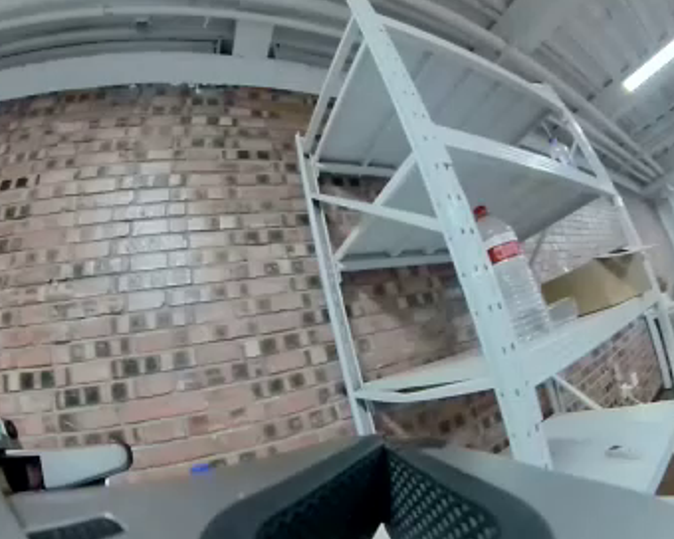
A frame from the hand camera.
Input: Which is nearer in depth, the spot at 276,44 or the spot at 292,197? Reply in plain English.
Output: The spot at 276,44 and the spot at 292,197 differ in depth, and the closer of them is the spot at 292,197.
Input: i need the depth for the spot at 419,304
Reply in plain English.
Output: From the lens, the spot at 419,304 is about 43.7 inches away.
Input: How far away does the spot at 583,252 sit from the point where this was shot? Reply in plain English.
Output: The spot at 583,252 appears at a camera distance of 70.1 inches.
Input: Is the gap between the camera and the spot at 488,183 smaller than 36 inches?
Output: yes
